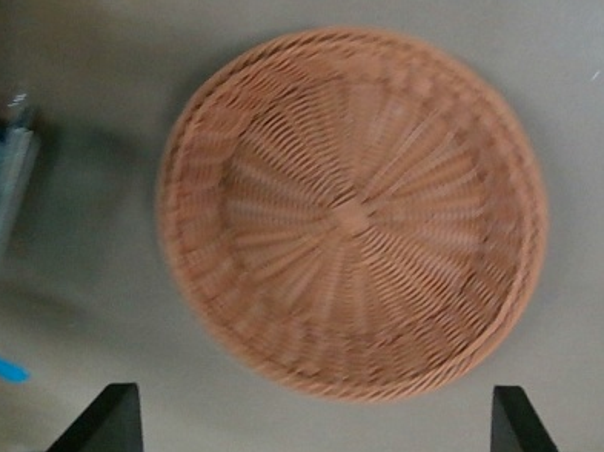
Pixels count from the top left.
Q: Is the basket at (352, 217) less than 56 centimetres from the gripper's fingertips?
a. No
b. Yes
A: b
